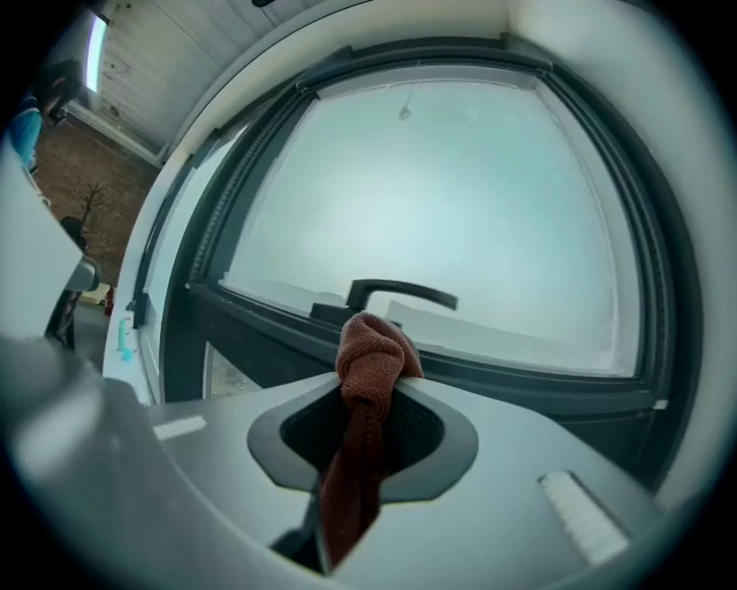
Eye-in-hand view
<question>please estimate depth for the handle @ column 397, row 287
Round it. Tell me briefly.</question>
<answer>About 19 centimetres from the camera.</answer>
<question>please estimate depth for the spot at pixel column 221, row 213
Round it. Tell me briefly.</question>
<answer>About 33 centimetres from the camera.</answer>
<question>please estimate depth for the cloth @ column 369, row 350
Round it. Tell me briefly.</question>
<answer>About 9 centimetres from the camera.</answer>
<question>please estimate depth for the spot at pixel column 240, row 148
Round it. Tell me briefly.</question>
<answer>About 34 centimetres from the camera.</answer>
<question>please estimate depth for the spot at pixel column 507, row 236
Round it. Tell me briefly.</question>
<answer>About 20 centimetres from the camera.</answer>
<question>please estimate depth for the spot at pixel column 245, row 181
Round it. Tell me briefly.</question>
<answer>About 36 centimetres from the camera.</answer>
